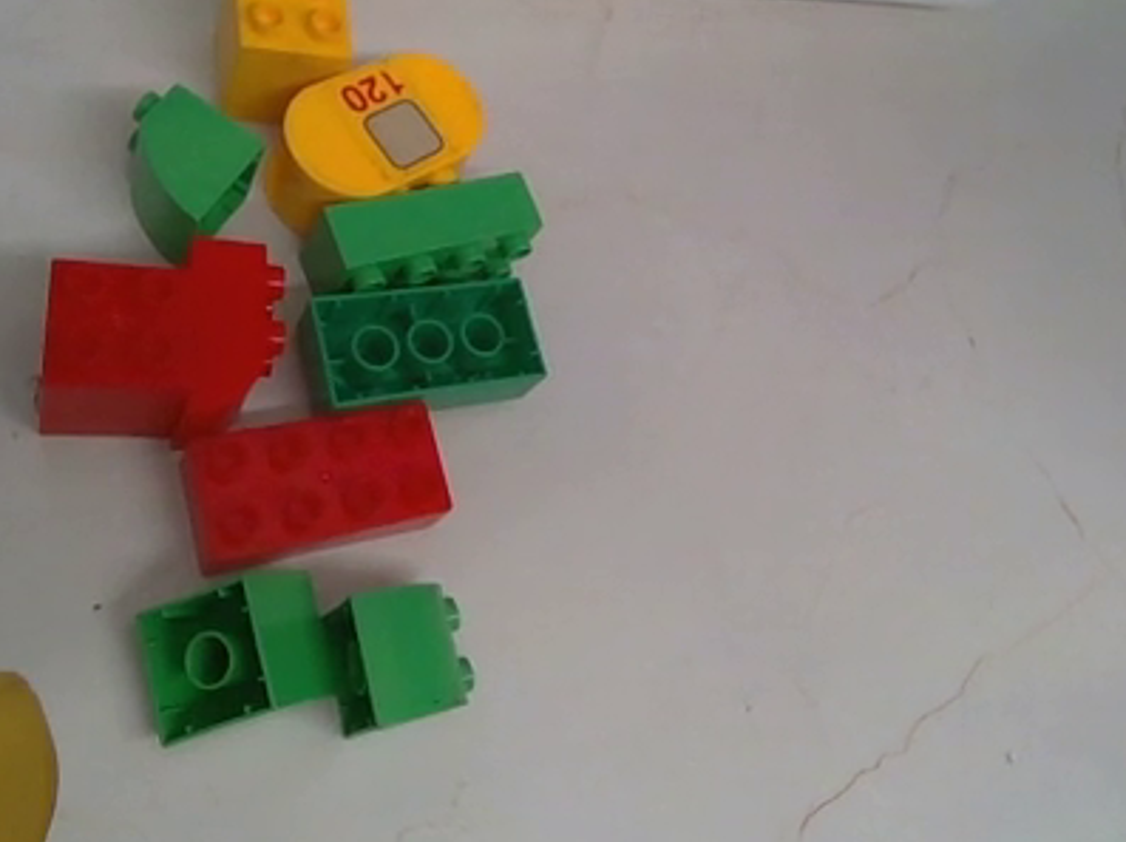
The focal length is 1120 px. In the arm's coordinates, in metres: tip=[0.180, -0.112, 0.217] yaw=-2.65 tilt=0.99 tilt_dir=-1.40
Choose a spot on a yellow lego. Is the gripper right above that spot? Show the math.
Yellow lego: at (387, 128)
Going straight down, the gripper lands at: (221, 824)
Error right in the image ≈ 0.017 m
Error up in the image ≈ 0.182 m
Image right, in the arm's axes = (cos(yaw), sin(yaw)) = (cos(-2.65), sin(-2.65)) = (-0.882, -0.472)
Image up, in the arm's axes = (-sin(yaw), cos(yaw)) = (0.472, -0.882)
Move = error right * image right + error up * image up = 0.017 * (-0.882, -0.472) + 0.182 * (0.472, -0.882) = (0.071, -0.169) m
Target = tip + move = (0.180, -0.112) + (0.071, -0.169) = (0.251, -0.281) m
Distance to move = sqrt(0.071^2 + (-0.169)^2) = 0.183 m
Lined up (within 0.02 m)? 0.183 >= 0.02, so no
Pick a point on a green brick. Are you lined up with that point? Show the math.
Green brick: at (443, 344)
Going straight down, the gripper lands at: (221, 824)
Error right in the image ≈ 0.041 m
Error up in the image ≈ 0.124 m
Image right, in the arm's axes = (cos(yaw), sin(yaw)) = (cos(-2.65), sin(-2.65)) = (-0.882, -0.472)
Image up, in the arm's axes = (-sin(yaw), cos(yaw)) = (0.472, -0.882)
Move = error right * image right + error up * image up = 0.041 * (-0.882, -0.472) + 0.124 * (0.472, -0.882) = (0.022, -0.129) m
Target = tip + move = (0.180, -0.112) + (0.022, -0.129) = (0.202, -0.241) m
Distance to move = sqrt(0.022^2 + (-0.129)^2) = 0.131 m
Lined up (within 0.02 m)? 0.131 >= 0.02, so no
